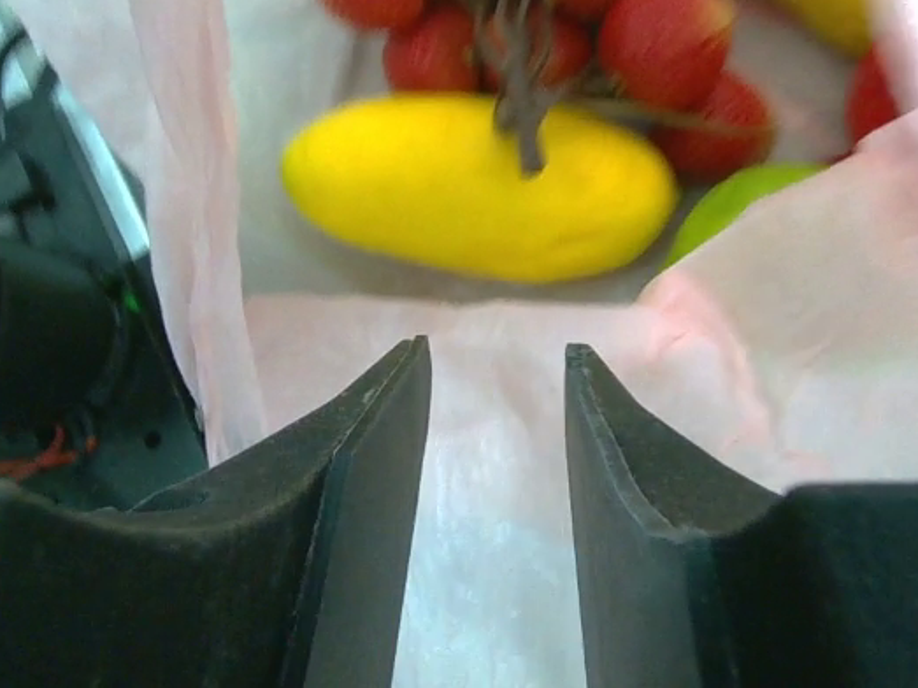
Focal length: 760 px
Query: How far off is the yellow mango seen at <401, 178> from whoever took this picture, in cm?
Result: 22.2 cm
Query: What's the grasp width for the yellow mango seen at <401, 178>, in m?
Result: 0.054 m
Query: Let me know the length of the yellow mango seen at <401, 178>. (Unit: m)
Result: 0.120 m
